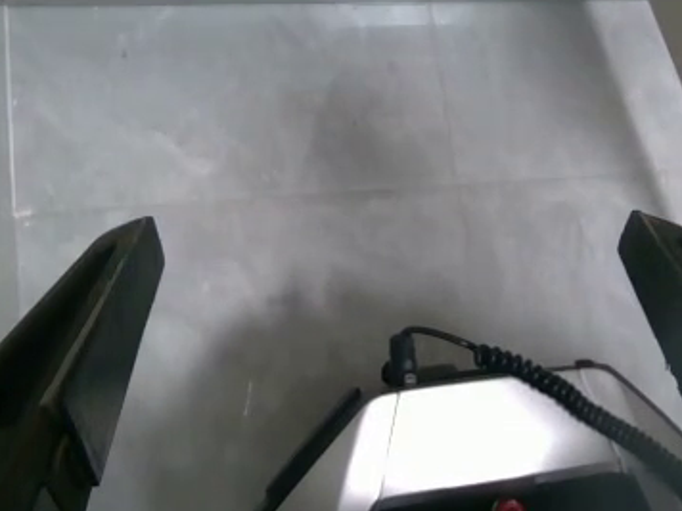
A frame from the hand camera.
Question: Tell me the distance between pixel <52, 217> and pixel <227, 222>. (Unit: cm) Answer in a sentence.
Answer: Pixel <52, 217> and pixel <227, 222> sit about 20.7 centimetres from each other.

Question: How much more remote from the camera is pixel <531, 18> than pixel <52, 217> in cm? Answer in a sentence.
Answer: How much farther pixel <531, 18> is than pixel <52, 217> from the camera: 16.6 centimetres.

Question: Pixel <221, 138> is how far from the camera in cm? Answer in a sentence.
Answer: Looking through the camera, pixel <221, 138> is about 81.1 centimetres away.

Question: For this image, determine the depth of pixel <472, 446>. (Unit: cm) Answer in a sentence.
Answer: The depth of pixel <472, 446> is 53.8 centimetres.

